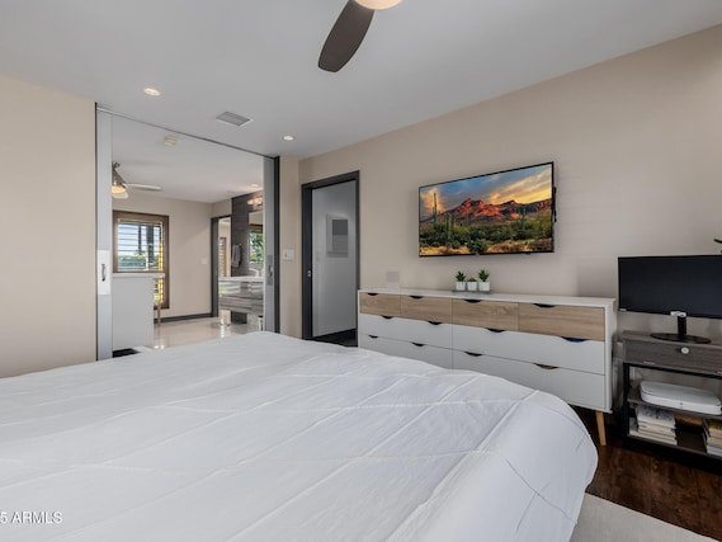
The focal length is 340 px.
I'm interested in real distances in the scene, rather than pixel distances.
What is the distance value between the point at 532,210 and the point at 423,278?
126 cm

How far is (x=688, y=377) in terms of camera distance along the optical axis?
7.03 ft

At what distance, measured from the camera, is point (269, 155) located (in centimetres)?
462

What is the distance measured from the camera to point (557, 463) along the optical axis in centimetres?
102

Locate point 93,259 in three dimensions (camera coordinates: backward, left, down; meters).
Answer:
(-3.18, 2.36, -0.10)

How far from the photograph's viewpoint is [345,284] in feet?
17.9

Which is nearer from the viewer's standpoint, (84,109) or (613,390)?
(613,390)

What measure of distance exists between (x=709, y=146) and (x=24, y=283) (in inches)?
198

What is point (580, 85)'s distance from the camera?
2.56m

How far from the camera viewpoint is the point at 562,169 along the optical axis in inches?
104

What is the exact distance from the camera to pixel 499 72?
261cm

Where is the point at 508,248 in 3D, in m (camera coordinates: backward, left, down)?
(-2.86, -1.26, -0.20)

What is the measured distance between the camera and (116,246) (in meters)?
7.06

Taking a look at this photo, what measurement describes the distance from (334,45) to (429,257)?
215 cm

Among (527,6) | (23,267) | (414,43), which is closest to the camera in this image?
(527,6)

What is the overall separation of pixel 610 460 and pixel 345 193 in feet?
14.7

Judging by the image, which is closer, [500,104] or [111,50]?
[111,50]

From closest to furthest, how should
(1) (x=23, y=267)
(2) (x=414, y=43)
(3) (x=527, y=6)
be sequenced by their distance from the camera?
(3) (x=527, y=6) < (2) (x=414, y=43) < (1) (x=23, y=267)

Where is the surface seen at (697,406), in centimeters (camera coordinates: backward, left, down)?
(-186, -192, 77)

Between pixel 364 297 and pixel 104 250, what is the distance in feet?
7.97

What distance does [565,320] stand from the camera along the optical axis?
2.21m

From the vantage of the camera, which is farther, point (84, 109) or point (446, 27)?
point (84, 109)

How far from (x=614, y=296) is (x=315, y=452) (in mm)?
2499
